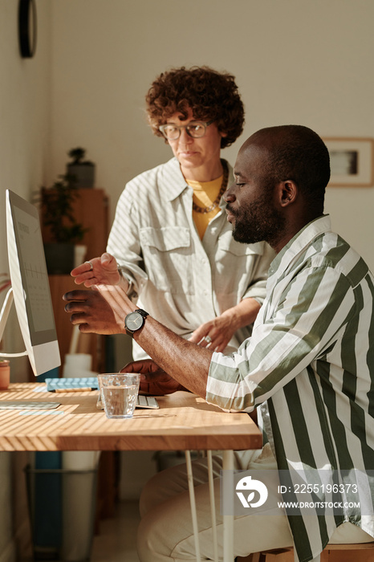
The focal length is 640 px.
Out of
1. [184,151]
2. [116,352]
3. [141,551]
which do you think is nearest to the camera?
[141,551]

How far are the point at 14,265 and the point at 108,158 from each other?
251 centimetres

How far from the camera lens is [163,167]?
8.18 ft

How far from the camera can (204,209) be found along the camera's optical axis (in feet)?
7.98

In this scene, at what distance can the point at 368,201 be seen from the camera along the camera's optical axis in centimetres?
385

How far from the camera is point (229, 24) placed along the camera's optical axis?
3.79 meters

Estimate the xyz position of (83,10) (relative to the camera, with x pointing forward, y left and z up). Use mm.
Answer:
(3742, 612, 1594)

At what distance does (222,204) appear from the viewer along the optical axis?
2.39 meters

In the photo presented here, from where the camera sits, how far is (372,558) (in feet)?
4.08

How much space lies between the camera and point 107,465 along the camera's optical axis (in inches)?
128

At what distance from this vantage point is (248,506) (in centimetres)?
129

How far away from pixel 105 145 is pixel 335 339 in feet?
9.16

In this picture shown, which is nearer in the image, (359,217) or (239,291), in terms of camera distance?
(239,291)

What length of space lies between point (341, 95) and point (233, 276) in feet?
6.43

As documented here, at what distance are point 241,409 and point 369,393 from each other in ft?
0.88

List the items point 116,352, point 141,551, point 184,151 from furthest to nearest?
point 116,352
point 184,151
point 141,551

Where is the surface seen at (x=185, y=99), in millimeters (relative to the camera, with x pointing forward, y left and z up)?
(2354, 4, 670)

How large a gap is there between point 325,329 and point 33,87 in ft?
8.22

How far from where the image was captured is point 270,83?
380 centimetres

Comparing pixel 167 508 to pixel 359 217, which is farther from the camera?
pixel 359 217

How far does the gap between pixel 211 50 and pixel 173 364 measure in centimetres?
294

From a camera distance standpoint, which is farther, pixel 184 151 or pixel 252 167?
pixel 184 151

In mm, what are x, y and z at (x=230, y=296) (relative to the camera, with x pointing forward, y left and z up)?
(2355, -162, -58)
